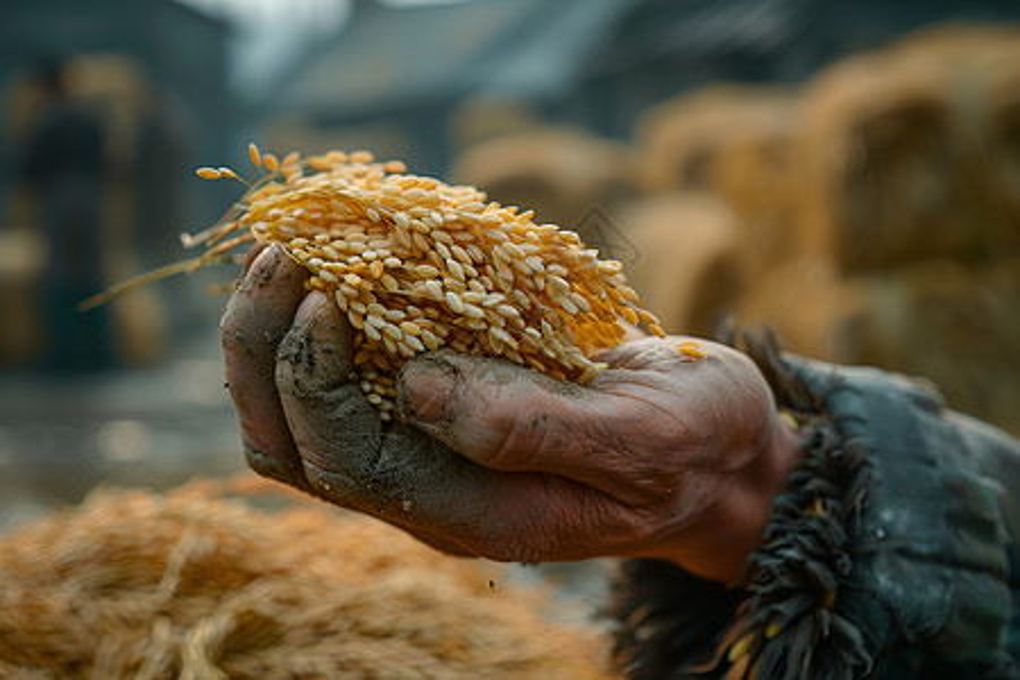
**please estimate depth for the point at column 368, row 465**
~12.2 inches

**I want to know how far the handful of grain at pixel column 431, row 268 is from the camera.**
~12.2 inches

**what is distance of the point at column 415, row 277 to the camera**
~12.2 inches

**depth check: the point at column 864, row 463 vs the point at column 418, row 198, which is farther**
the point at column 864, row 463

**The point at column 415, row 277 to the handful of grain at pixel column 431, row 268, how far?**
~0.2 inches

